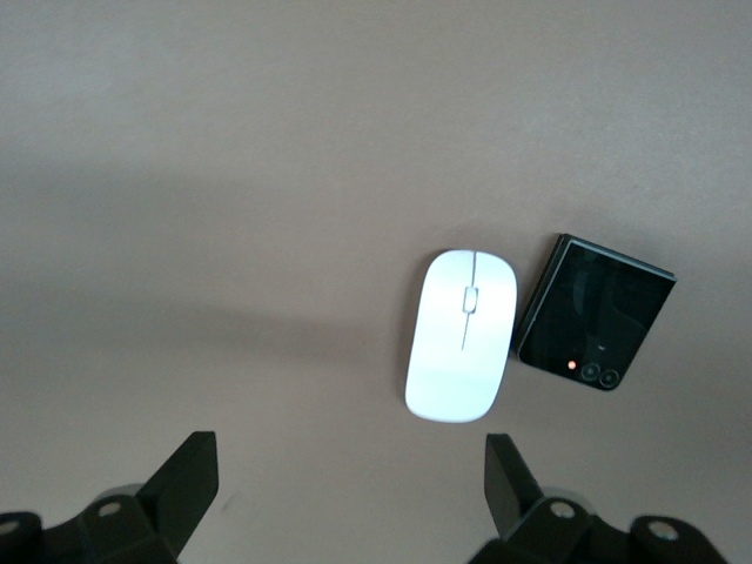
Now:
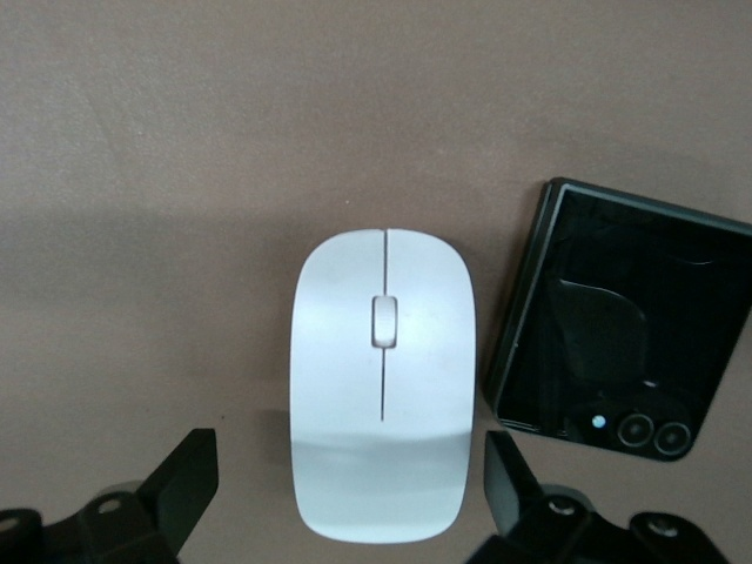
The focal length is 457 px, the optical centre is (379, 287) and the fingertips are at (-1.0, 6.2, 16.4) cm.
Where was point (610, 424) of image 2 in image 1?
[577, 367]
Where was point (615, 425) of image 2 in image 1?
[579, 368]
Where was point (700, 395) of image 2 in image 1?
[627, 356]
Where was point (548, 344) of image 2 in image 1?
[551, 321]
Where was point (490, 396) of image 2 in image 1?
[516, 346]
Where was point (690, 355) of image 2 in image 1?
[624, 335]
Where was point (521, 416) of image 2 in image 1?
[531, 358]
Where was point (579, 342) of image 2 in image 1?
[568, 322]
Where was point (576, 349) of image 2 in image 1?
[565, 325]
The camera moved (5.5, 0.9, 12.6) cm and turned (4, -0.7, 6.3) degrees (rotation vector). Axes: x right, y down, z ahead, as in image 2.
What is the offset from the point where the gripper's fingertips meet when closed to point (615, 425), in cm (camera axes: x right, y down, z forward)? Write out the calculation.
Same point in image 1: (579, 368)
Lens distortion: too large to triangulate
Estimated depth ≈ 15.1 cm
Right of the camera = (x - centre x) * depth / focal length = (615 - 379) * 15.1 / 457 = 7.8 cm
Down from the camera = (y - centre y) * depth / focal length = (425 - 287) * 15.1 / 457 = 4.6 cm
From the fingertips = (right, down, depth) - fingertips = (7.8, 4.6, 15.1) - (-1.0, 6.2, 16.4) = (8.8, -1.6, -1.3) cm
Is that point where the fingertips would close? no
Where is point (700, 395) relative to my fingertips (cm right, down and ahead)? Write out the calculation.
Same point in image 1: (627, 356)
Lens distortion: small
Without the rotation = (627, 356) rotated by (-4, 0.7, -6.3) degrees = (645, 361)
Parallax in x = 645 - 700 = -55 px
Pixels from centre = 645 - 379 = 266 px
Depth = (focal length * move right - pixels from centre * move ahead) / parallax = (457 * 5.5 - 266 * 12.6) / (-55) = (2513.5 - 3351.6) / (-55) = -838.1 / (-55) = 15.2 cm
Right of the camera ≈ 10.8 cm
Down from the camera ≈ 3.7 cm
From the fingertips = (right, down, depth) - fingertips = (10.8, 3.7, 15.2) - (-1.0, 6.2, 16.4) = (11.8, -2.5, -1.2) cm
Is that point where the fingertips would close? no
